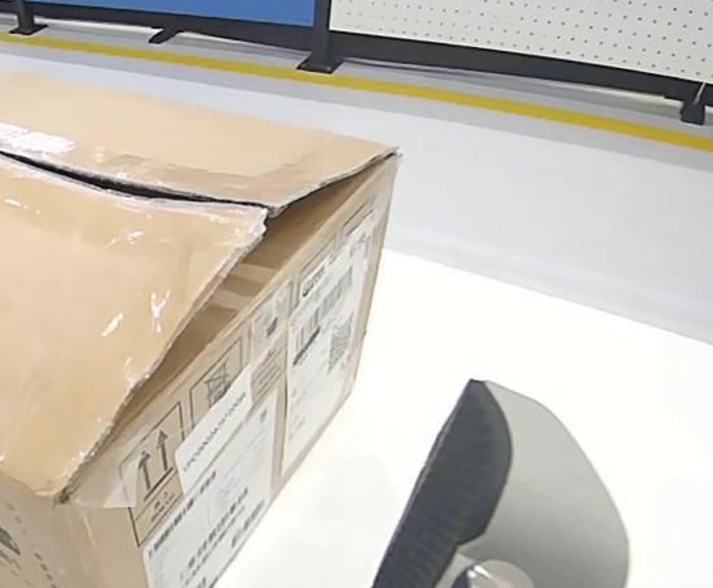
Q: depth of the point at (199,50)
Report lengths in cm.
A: Roughly 261.1 cm.
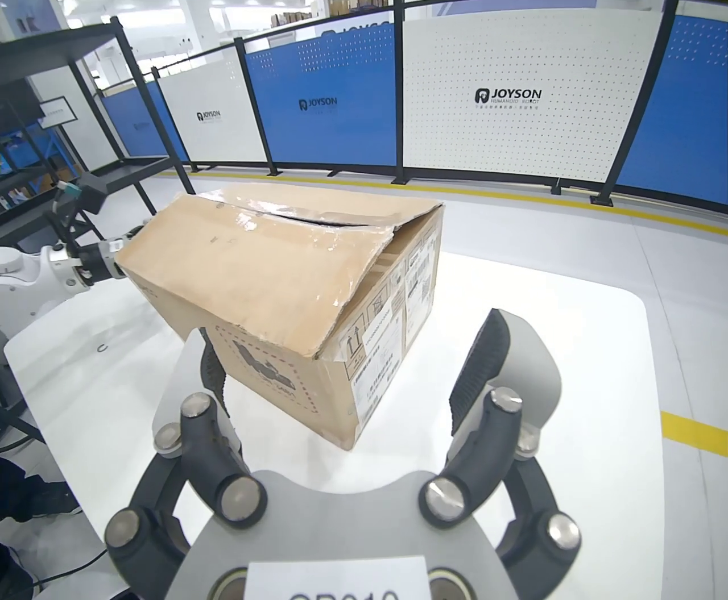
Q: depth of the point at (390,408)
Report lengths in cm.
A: Roughly 31.6 cm.
